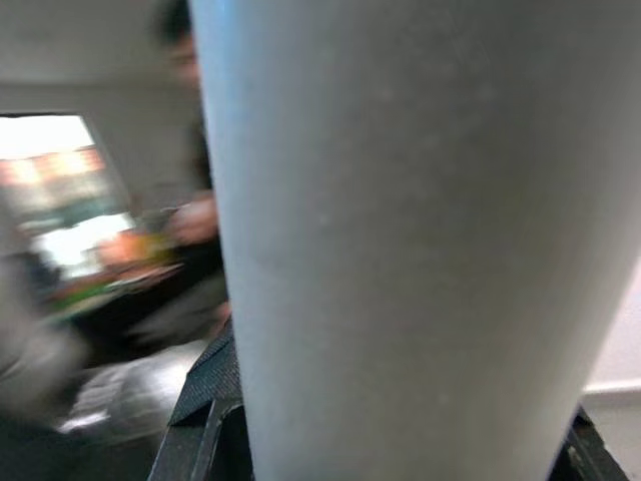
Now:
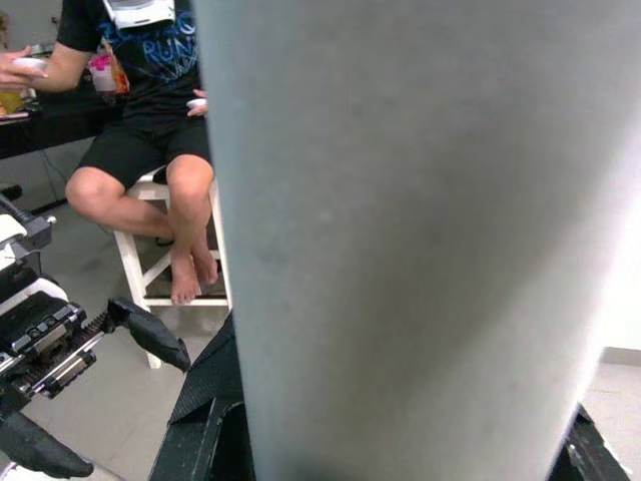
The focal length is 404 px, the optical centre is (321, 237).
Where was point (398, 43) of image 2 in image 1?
out of view
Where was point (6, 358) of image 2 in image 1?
out of view
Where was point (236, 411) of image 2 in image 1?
on the gripper
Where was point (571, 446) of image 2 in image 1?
on the gripper
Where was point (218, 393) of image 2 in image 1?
on the gripper
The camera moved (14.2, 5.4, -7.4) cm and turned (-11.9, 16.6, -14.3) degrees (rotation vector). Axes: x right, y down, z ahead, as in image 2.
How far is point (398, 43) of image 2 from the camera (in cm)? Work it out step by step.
Same point in image 1: out of view, so can't triangulate
Depth ≈ 4.3 cm
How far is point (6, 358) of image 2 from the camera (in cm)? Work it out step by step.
Same point in image 1: out of view, so can't triangulate
Depth ≈ 22.8 cm
